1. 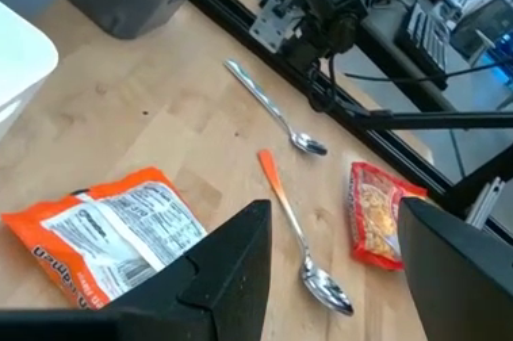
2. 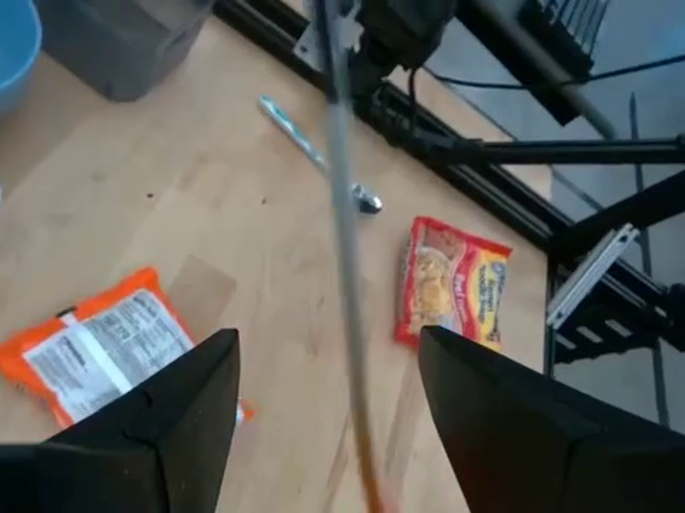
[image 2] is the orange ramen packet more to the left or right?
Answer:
right
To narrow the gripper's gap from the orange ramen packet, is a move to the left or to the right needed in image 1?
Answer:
left
